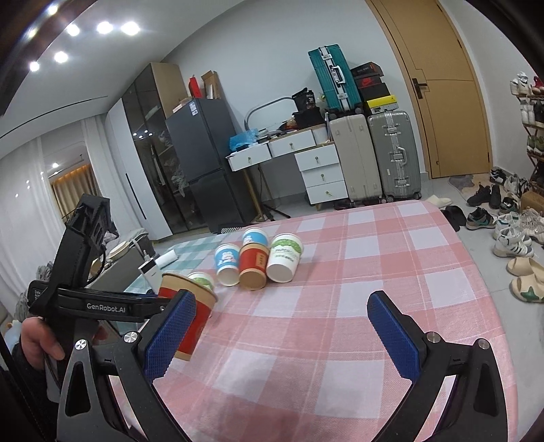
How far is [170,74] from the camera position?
72.30 inches

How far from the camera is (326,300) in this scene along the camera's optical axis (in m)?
0.336

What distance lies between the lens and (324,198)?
1.840 metres

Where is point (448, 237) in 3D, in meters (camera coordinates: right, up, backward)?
(0.357, -0.004, -0.338)

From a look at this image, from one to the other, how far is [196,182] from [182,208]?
60.9 cm

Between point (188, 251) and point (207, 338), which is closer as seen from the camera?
point (207, 338)

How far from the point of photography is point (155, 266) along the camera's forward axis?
0.668m

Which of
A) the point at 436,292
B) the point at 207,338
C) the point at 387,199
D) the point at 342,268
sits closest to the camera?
the point at 436,292

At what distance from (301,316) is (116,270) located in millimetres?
1150

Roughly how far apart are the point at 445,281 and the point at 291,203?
86.39 inches

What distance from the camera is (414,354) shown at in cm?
5.8

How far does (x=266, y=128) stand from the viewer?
80.55 inches

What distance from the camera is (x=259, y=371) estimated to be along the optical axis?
0.246 metres

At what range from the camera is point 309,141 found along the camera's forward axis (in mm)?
1613

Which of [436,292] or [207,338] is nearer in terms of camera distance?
[436,292]

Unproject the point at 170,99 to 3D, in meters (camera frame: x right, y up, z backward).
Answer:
(-1.354, 1.658, -1.884)

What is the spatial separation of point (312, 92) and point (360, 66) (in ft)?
1.773

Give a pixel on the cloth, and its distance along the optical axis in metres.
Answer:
[340, 306], 0.311 metres
